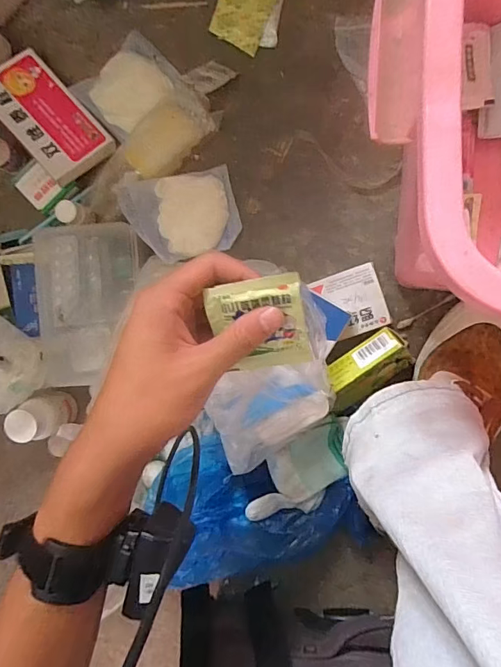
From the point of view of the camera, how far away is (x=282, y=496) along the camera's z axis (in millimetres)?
488

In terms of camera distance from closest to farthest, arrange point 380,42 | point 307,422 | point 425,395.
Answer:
point 380,42 → point 425,395 → point 307,422

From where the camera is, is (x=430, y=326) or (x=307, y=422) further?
(x=430, y=326)

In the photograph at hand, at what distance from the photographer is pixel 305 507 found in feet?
1.598

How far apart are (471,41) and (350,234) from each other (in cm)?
20.6

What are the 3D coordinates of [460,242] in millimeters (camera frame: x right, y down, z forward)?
(108, -47, 226)

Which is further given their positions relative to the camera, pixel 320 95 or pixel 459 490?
pixel 320 95

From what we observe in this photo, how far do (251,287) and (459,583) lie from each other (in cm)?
18.5

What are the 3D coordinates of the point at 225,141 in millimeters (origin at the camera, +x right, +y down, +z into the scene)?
(-28, -220, 503)

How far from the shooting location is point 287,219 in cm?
50.5

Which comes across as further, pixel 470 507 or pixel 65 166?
pixel 65 166

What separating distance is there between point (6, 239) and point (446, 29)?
493mm

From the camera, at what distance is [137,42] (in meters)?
0.496

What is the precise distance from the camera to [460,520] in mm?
251

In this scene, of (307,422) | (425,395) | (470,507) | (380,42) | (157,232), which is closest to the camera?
(470,507)

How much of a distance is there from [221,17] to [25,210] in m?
0.323

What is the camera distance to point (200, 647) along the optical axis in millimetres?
436

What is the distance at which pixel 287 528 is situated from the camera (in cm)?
48.5

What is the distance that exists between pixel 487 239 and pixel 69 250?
1.456 feet

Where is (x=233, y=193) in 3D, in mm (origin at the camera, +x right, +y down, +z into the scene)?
(-19, -160, 503)

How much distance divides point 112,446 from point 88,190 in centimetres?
36.8

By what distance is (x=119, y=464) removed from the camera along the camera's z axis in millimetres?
241

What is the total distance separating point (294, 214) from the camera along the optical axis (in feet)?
1.656
